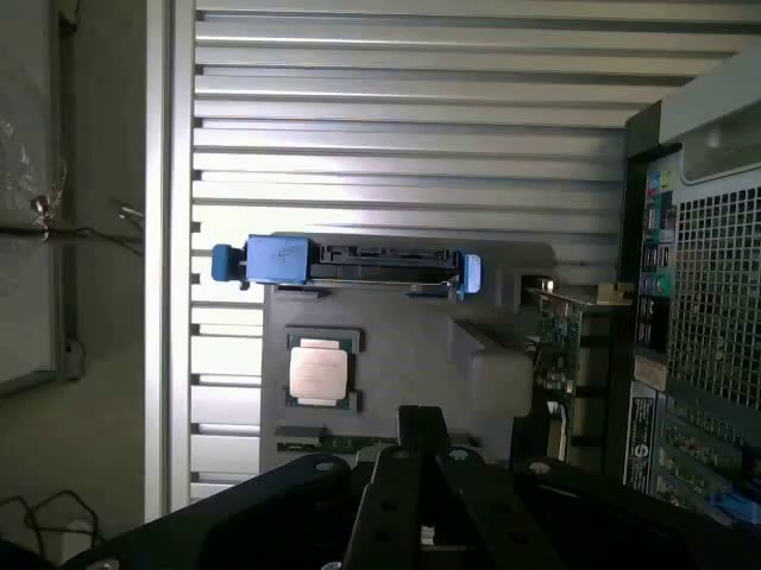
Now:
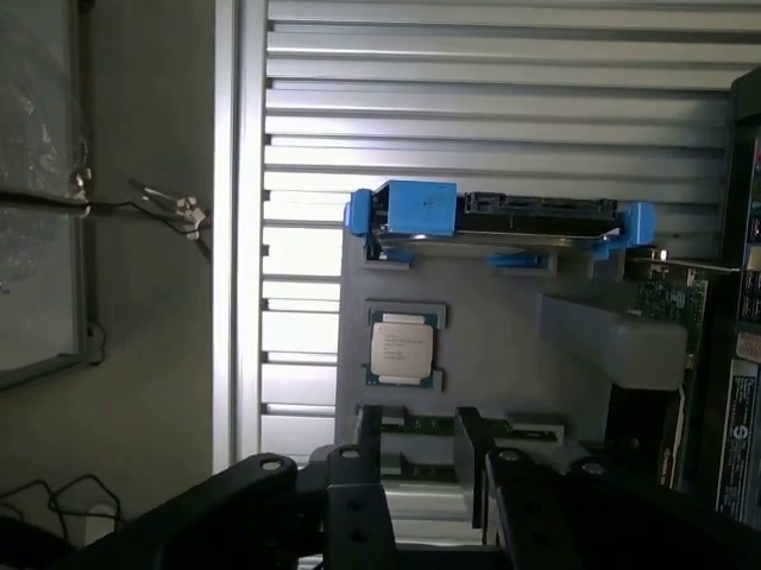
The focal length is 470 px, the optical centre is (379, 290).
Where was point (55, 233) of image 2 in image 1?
[33, 251]
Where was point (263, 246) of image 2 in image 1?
[192, 275]
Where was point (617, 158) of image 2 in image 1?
[524, 191]
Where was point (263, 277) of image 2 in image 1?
[193, 304]
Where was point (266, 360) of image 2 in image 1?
[198, 382]
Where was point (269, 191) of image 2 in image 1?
[199, 223]
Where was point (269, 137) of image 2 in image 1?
[198, 172]
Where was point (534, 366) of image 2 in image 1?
[447, 388]
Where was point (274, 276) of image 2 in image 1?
[203, 302]
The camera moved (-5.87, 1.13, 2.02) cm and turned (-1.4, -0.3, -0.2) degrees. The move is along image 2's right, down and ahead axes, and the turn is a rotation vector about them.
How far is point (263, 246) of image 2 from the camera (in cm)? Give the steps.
In image 1: (192, 275)
Lens distortion: small
Corrected for the turn = (192, 275) rotated by (1.4, 0.3, 0.2) degrees = (195, 263)
Disparity in x = 195 - 263 = -68 px
Pixels from centre = 195 - 379 = -184 px
Depth = (focal length * move right - pixels from centre * move ahead) / disparity = (470 * (-5.87) - (-184) * 2.02) / (-68) = (-2758.9 - (-371.68)) / (-68) = -2387.22 / (-68) = 35.1 cm
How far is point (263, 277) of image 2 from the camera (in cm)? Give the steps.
In image 1: (193, 304)
Lens distortion: small
Corrected for the turn = (193, 304) rotated by (1.4, 0.3, 0.2) degrees = (196, 292)
Disparity in x = 196 - 263 = -67 px
Pixels from centre = 196 - 379 = -183 px
Depth = (focal length * move right - pixels from centre * move ahead) / disparity = (470 * (-5.87) - (-183) * 2.02) / (-67) = (-2758.9 - (-369.66)) / (-67) = -2389.24 / (-67) = 35.7 cm
